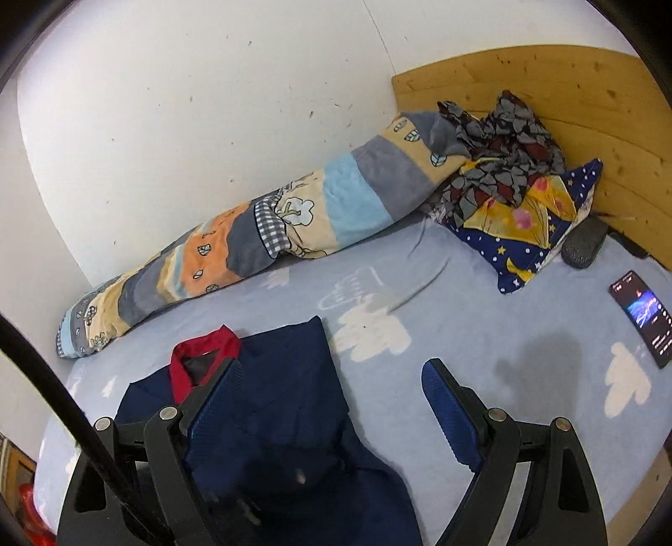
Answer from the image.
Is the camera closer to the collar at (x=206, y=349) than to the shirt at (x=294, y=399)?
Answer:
no
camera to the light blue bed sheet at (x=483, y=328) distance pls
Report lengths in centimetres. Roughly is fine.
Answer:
The camera is 32 cm from the light blue bed sheet at (x=483, y=328).
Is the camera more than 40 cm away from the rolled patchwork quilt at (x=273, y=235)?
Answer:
yes
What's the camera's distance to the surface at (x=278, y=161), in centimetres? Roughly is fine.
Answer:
Estimated at 103 cm.
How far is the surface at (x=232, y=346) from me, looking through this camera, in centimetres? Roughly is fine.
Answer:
43 cm or so.
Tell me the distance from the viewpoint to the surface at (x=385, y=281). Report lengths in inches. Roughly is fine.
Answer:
19 in.
